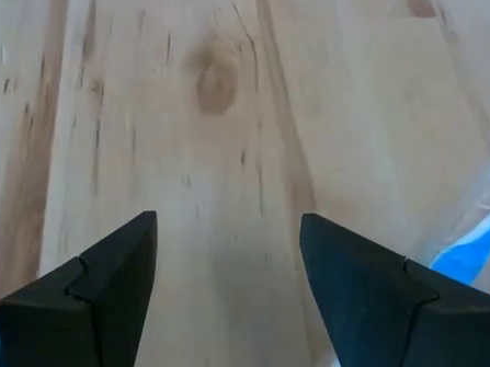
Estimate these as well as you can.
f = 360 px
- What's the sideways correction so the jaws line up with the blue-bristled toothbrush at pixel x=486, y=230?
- Right by 8.3 cm
